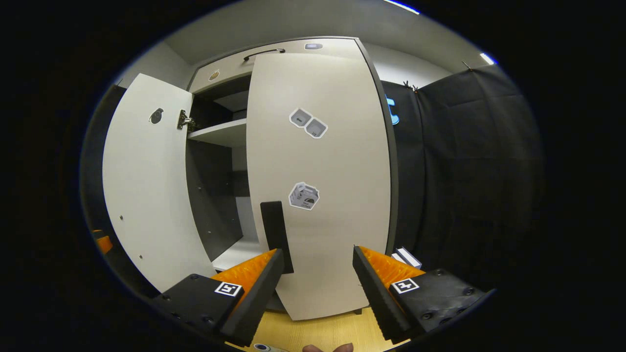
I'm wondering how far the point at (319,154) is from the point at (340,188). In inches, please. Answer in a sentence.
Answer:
The distance of the point at (340,188) from the point at (319,154) is about 3.1 in.
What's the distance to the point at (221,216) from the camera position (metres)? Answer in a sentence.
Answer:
From where the picture was taken, the point at (221,216) is about 0.472 m away.
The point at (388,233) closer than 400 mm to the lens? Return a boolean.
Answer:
True
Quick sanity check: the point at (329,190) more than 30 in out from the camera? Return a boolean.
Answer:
False
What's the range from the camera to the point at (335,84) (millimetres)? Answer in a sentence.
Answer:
Looking through the camera, the point at (335,84) is about 266 mm away.
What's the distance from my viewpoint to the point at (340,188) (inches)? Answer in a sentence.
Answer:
In this image, the depth of the point at (340,188) is roughly 11.0 in.
